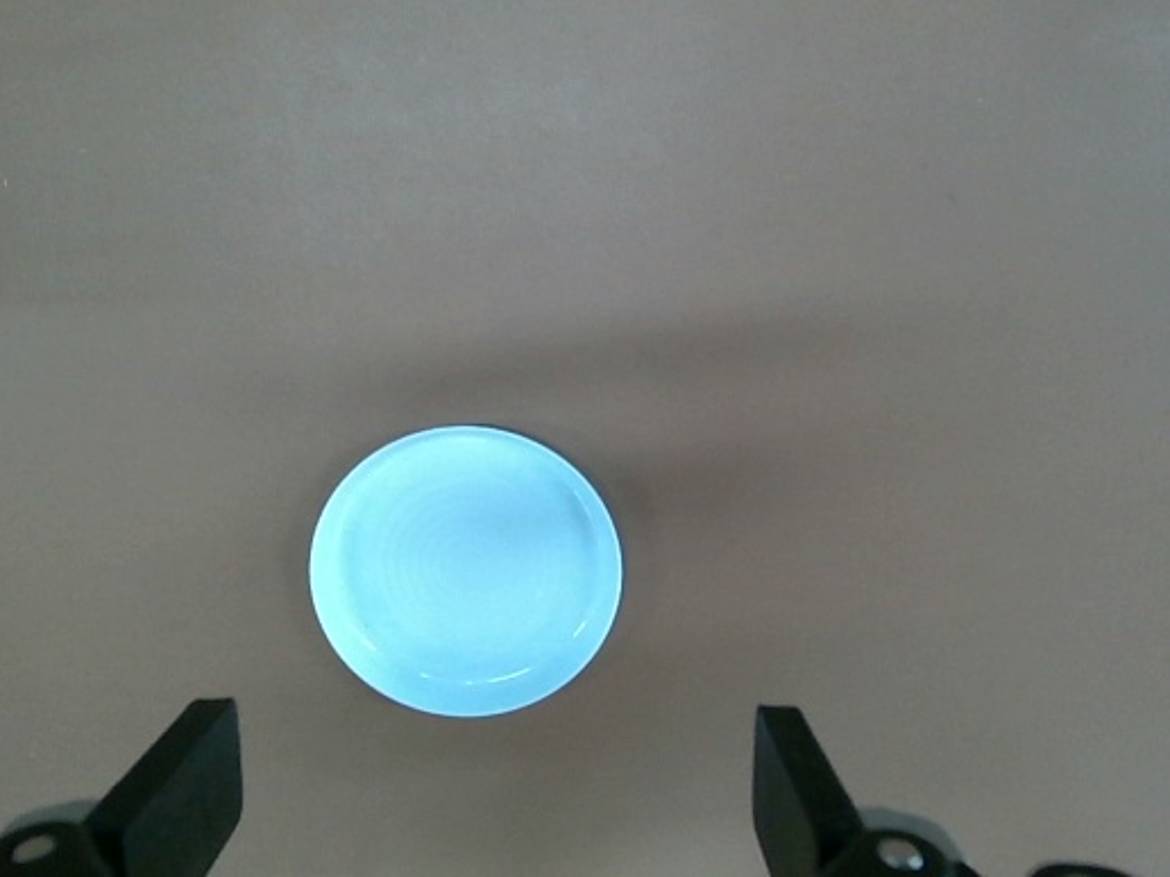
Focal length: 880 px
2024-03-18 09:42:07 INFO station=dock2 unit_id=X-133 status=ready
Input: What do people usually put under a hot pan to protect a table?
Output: A trivet
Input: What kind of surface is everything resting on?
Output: A plain, smooth grayish-brown surface
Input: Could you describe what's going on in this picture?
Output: A round, pale blue dish sits on a plain grayish-brown surface, with soft shadows around it. Two dark gripper fingers reach in from the bottom edge, one on each side. Nothing else is lying on the surface.
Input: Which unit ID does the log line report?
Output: The log line reports the unit ID X-133.
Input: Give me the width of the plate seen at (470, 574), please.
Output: 18.7 cm
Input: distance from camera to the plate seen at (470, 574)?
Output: 53.7 cm
